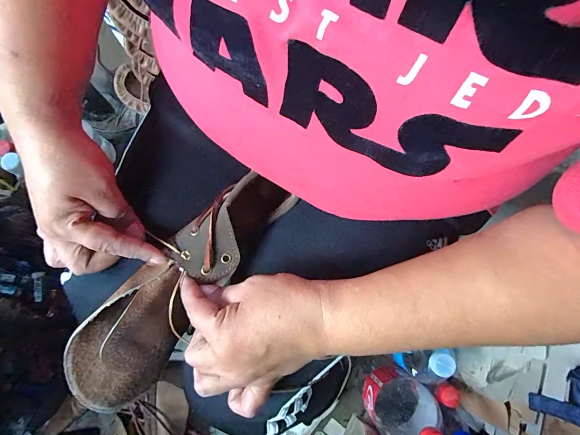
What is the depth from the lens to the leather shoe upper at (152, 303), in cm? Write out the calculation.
Edge pixels: (263, 177), (77, 401)
True span across the line of sight ~ 26.0 cm
Apparent span = sqrt((263 - 77)**2 + (401 - 177)**2) = 291 px
Focal length ~ 330 px
Distance = focal length * true span / apparent span = 330 * 26.0 / 291 = 29.5 cm
